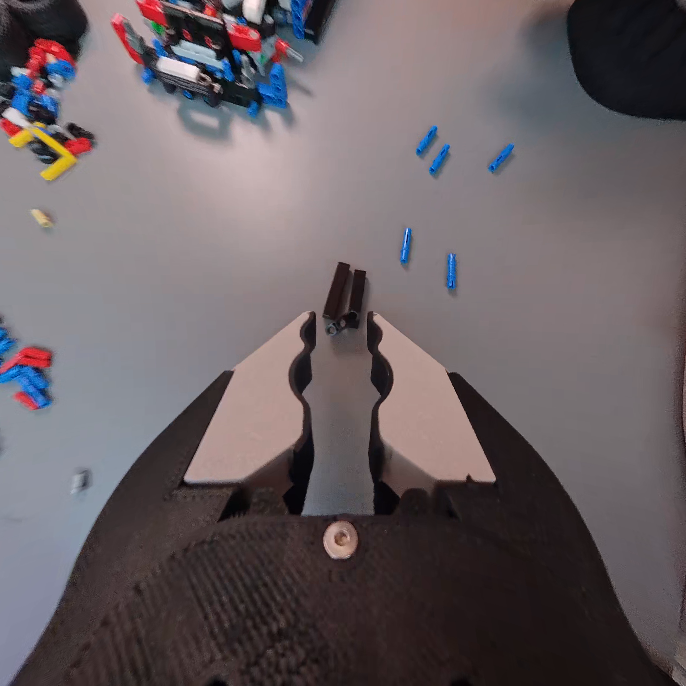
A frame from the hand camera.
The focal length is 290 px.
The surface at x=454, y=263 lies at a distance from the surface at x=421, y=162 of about 0.08m.
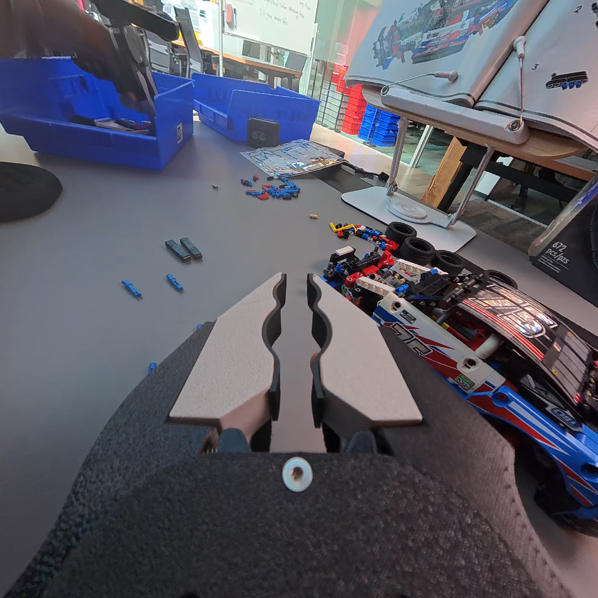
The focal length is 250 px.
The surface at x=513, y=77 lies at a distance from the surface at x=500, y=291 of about 0.27m.
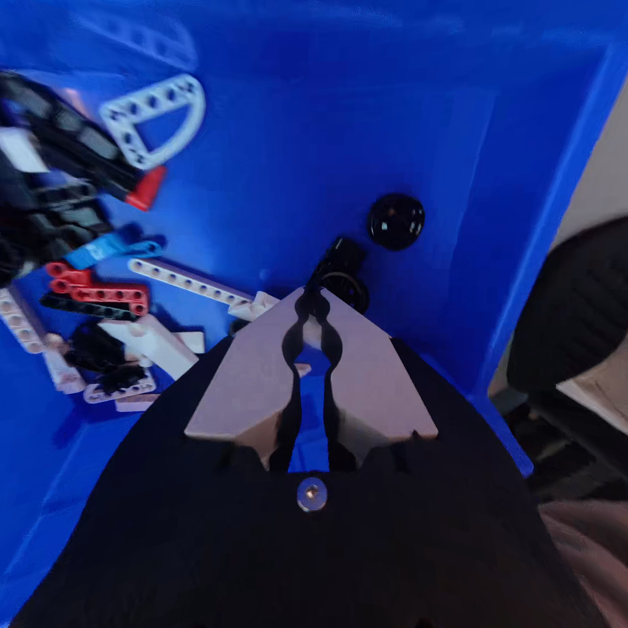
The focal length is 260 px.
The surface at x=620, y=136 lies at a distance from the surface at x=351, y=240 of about 0.20m.
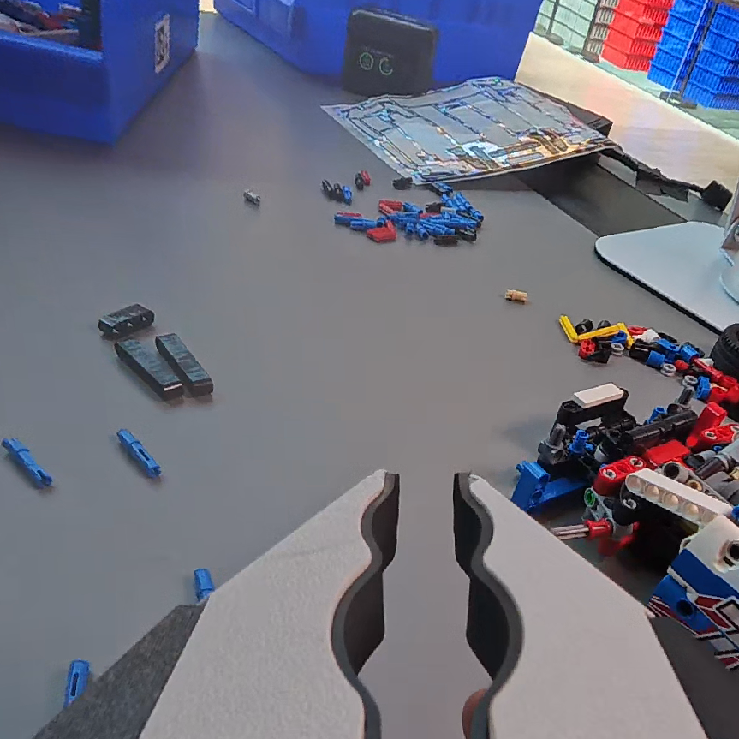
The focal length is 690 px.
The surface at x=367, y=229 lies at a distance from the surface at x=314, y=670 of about 0.39m.
